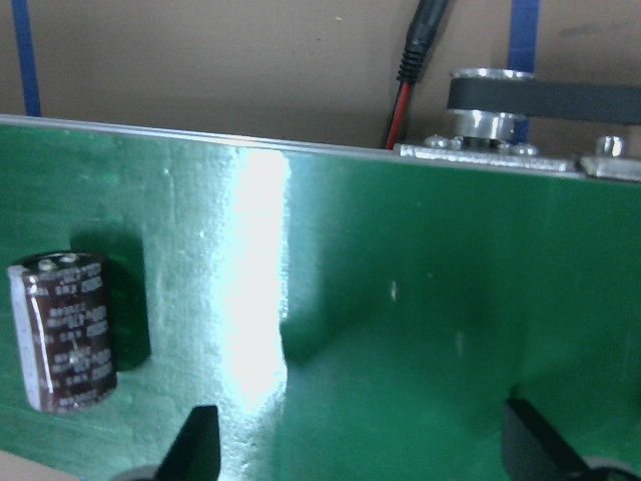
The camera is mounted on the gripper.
Find the offset of the capacitor from the fingertip point, expressed in the gripper frame. Use m.
Left 0.101 m, then up 0.040 m, then forward 0.000 m

